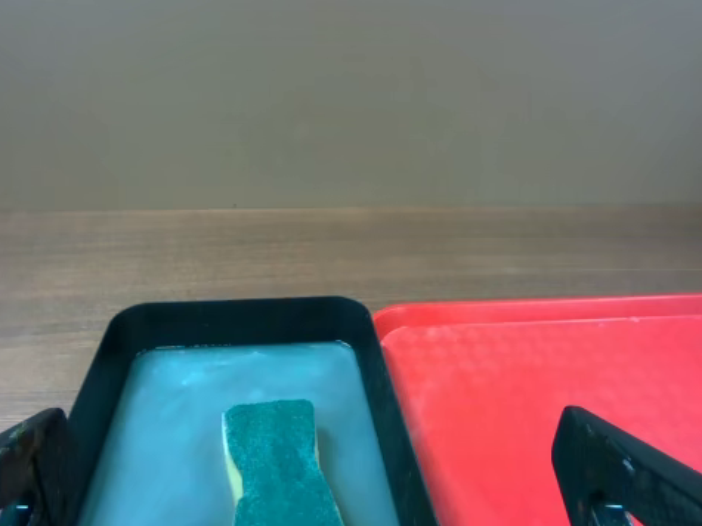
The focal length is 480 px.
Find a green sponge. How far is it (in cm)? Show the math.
Position in the image: (283, 498)
Endpoints: (229, 474), (317, 463)
Size in pixels = sqrt((317 - 229)^2 + (474 - 463)^2) = 89 px
Actual size ≈ 4.7 cm
Depth = focal length * actual size / size in pixels = 480 * 4.7 / 89 = 25.3 cm
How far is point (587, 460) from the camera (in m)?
0.08
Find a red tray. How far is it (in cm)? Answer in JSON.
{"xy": [667, 361], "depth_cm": 37.1}
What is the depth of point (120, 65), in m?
0.54
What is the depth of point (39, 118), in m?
0.56
